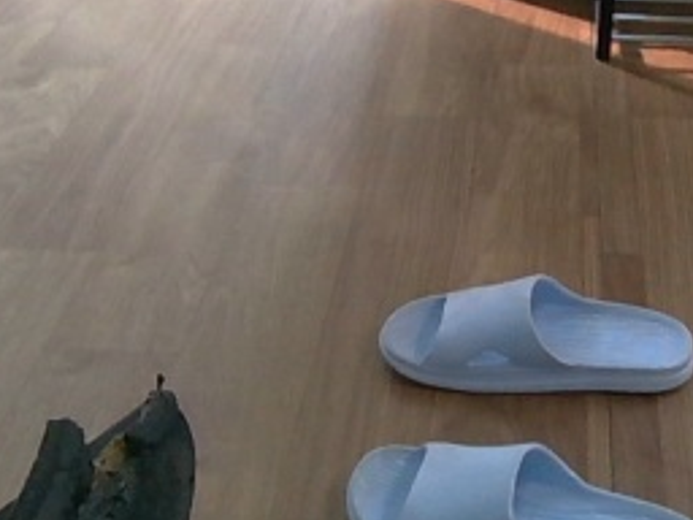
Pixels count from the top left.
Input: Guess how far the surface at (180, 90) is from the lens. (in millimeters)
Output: 1235 mm
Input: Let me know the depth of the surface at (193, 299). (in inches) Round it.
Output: 36 in
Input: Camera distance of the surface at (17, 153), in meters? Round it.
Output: 1.15 m
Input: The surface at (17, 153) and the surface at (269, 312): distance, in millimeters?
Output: 394 mm
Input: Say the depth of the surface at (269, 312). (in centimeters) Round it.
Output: 90 cm
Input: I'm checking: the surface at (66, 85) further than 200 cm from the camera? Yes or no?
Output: No
